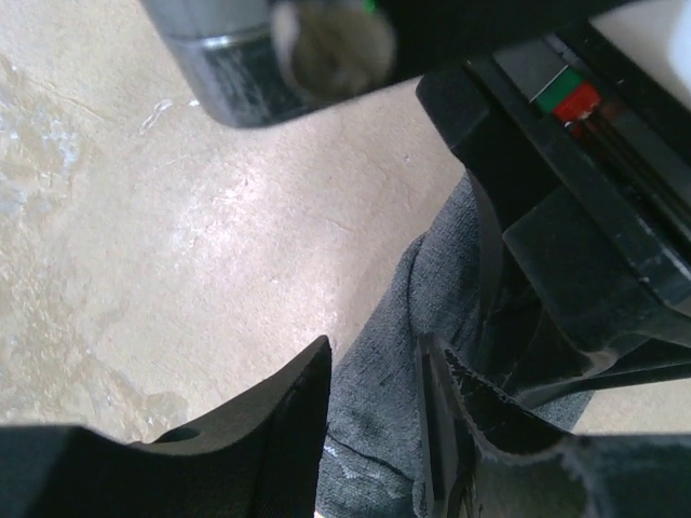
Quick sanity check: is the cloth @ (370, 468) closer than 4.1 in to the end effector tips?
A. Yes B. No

A

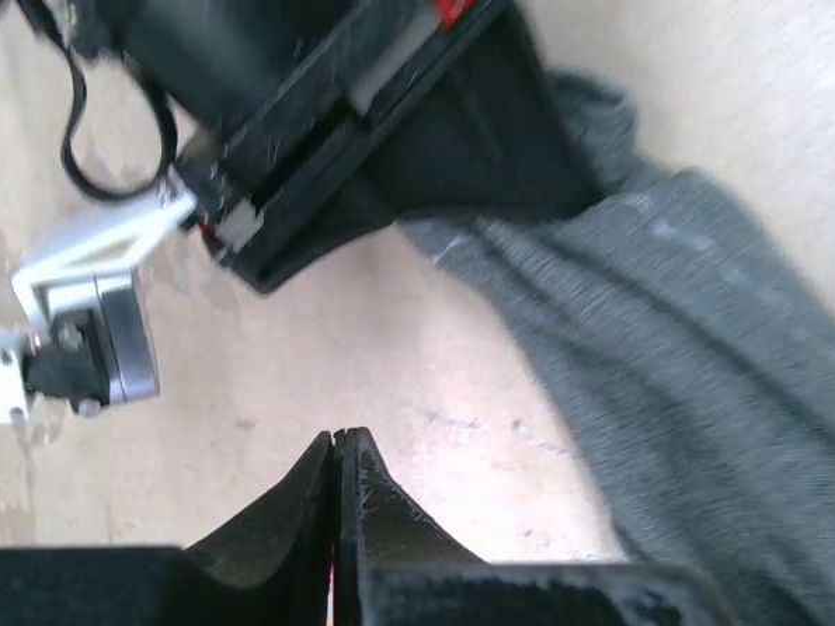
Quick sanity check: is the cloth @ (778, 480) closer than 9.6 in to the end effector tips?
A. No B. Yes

B

